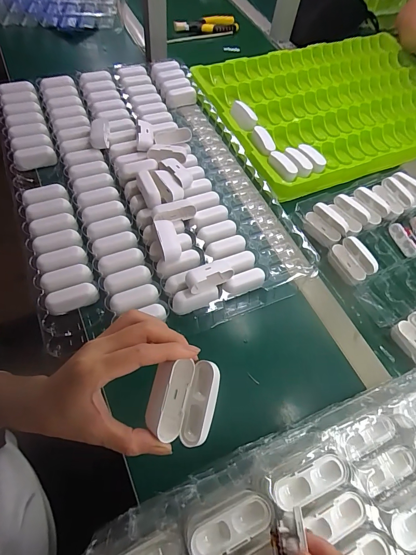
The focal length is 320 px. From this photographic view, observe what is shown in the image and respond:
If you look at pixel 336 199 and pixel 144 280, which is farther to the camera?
pixel 336 199

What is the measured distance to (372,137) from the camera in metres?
0.646

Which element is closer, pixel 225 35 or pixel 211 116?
pixel 211 116

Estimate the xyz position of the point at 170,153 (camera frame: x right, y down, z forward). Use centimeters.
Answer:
(-6.0, -20.0, 51.4)

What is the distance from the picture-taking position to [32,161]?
52.4 centimetres

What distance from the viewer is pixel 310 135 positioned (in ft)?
2.194

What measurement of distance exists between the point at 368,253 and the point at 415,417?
0.229 meters

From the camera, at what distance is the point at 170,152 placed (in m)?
0.514

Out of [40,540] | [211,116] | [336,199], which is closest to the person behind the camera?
[40,540]

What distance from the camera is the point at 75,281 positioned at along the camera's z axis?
1.365 ft

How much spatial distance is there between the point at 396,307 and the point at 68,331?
1.489 feet

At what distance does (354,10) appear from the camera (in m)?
0.870

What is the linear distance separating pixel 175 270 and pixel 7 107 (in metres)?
0.446

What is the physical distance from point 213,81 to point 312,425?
0.688m

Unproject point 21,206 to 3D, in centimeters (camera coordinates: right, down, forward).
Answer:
(-27.6, -10.6, 47.1)

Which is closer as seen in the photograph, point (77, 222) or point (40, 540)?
point (40, 540)

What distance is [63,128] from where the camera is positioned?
0.556 meters

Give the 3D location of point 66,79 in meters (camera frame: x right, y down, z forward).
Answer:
(-0.276, -0.386, 0.619)

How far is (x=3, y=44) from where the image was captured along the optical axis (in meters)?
0.765

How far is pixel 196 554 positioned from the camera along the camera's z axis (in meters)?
0.240

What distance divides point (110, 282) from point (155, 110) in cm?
37.2

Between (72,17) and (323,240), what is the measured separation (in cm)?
81.5

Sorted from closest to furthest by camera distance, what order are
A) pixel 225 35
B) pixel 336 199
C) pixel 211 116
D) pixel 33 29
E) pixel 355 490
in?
pixel 355 490, pixel 336 199, pixel 211 116, pixel 33 29, pixel 225 35
